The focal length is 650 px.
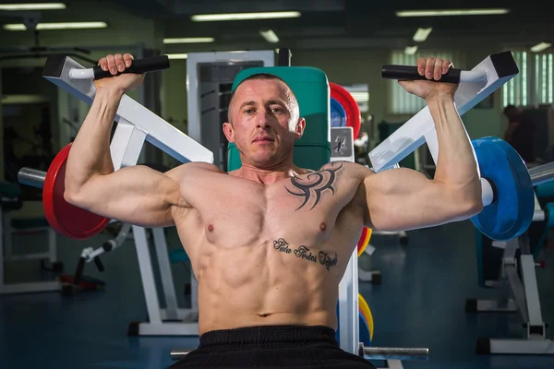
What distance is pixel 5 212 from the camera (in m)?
5.07

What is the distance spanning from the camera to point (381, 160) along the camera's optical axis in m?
2.08

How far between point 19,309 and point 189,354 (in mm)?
3040

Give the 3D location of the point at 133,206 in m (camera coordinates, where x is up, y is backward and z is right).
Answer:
(-0.06, -1.74, -0.38)

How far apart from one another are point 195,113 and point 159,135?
147 cm

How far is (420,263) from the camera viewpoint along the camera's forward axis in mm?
5488

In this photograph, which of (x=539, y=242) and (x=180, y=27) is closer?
(x=539, y=242)

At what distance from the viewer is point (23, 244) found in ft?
23.5

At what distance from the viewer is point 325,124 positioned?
2.18 m

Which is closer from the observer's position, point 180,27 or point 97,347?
point 97,347

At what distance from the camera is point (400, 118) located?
782cm

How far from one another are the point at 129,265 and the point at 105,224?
4072 mm

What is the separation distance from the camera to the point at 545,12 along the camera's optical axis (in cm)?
767

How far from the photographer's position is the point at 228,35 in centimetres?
796

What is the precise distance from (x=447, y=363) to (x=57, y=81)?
2.08m

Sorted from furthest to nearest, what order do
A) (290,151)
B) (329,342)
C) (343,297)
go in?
(343,297), (290,151), (329,342)

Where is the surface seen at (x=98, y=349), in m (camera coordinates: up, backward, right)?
(-0.83, -3.28, -0.90)

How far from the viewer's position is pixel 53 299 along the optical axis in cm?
452

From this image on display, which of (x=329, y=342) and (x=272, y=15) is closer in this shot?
(x=329, y=342)

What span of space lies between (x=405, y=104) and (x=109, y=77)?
634cm

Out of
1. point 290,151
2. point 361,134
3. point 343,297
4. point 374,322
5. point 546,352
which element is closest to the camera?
point 290,151

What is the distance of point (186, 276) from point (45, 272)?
1257 millimetres

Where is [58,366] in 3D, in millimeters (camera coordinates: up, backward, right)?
(-841, -3006, -1007)
